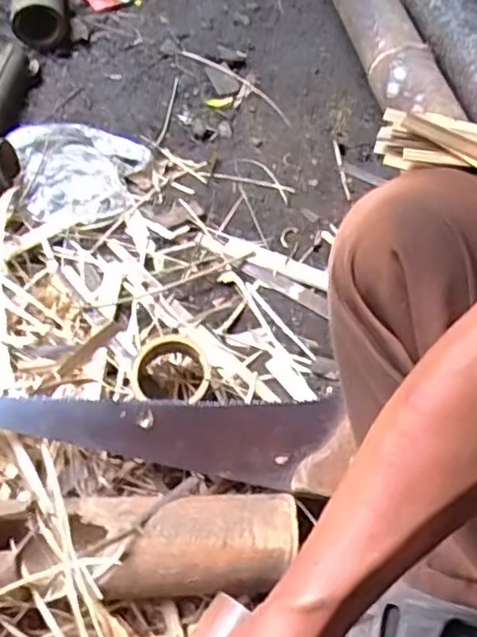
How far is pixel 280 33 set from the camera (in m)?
1.078

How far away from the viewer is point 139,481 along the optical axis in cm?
65.3

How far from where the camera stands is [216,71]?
0.999 metres

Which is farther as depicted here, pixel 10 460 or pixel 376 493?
pixel 10 460

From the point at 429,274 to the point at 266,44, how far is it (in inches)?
33.01

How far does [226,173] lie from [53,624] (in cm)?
58.6

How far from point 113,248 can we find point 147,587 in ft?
1.367

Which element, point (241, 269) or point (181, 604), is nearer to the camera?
point (181, 604)

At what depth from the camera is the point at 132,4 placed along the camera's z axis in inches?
44.36

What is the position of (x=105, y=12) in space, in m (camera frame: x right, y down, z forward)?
(-0.237, -0.543, 1.101)

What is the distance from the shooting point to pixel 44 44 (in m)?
1.016

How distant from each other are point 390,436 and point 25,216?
2.211ft

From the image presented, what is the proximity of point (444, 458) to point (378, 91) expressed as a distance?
67.5 cm

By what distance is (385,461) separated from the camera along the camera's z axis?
28.5 centimetres

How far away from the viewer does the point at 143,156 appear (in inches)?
35.55

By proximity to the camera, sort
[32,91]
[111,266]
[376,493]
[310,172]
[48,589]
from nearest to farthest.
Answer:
[376,493] → [48,589] → [111,266] → [310,172] → [32,91]

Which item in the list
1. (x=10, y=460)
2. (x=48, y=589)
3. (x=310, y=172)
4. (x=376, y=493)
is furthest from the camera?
(x=310, y=172)

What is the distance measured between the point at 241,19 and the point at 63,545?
91.0cm

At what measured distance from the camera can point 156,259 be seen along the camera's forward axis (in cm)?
81.0

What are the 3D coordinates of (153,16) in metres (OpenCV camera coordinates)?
(-0.151, -0.537, 1.102)

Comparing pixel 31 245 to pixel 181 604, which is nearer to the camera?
pixel 181 604

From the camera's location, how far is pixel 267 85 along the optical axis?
3.265ft

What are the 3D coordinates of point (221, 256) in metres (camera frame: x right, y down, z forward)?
(-0.022, -0.080, 0.813)
